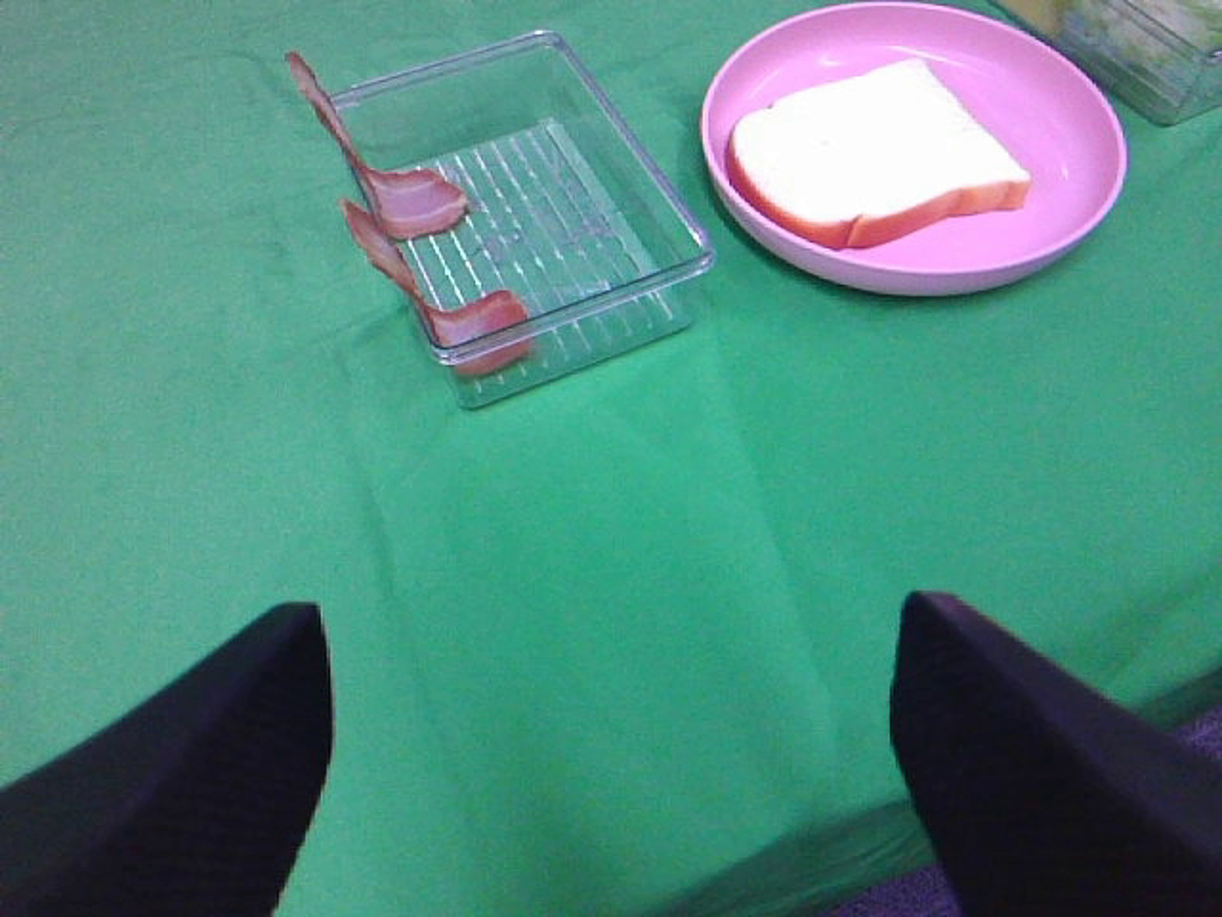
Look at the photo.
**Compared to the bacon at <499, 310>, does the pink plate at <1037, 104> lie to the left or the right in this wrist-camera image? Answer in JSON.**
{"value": "right"}

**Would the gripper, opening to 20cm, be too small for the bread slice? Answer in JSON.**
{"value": false}

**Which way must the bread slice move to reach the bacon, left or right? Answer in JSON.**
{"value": "left"}

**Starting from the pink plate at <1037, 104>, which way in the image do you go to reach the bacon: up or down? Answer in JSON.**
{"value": "down"}

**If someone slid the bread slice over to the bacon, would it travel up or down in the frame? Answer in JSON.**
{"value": "down"}

